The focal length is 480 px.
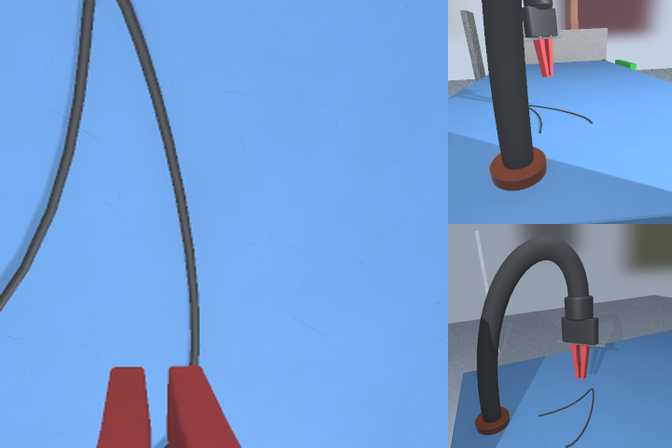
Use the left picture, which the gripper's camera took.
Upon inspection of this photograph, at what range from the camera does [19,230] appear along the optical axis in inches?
7.84

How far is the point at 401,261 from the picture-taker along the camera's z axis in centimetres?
25.2

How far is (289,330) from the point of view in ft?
0.828

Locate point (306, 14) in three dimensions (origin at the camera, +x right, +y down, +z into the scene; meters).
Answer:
(0.028, -0.078, 0.200)

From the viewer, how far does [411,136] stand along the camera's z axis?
0.229 m

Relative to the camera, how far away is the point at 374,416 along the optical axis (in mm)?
287

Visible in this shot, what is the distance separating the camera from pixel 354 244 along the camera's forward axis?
0.242m

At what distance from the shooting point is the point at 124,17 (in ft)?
0.588

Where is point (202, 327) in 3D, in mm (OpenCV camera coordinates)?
(-12, 52, 240)

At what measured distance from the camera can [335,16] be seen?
20.3 cm

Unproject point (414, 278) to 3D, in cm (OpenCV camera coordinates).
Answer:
(8.8, 2.7, 25.7)

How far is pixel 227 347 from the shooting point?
9.75 inches
